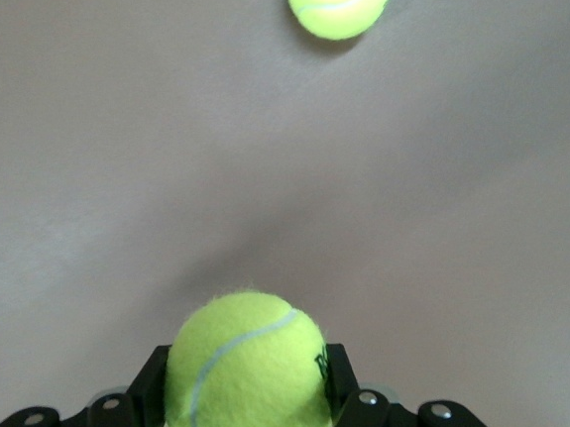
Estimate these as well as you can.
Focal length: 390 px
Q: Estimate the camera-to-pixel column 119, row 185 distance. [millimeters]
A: 313mm
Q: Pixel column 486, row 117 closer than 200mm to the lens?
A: no
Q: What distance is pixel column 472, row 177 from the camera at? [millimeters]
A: 309mm
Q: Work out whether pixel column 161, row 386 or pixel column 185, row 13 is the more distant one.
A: pixel column 185, row 13
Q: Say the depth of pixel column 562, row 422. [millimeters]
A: 366mm
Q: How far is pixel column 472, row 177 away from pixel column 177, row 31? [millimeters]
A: 254mm
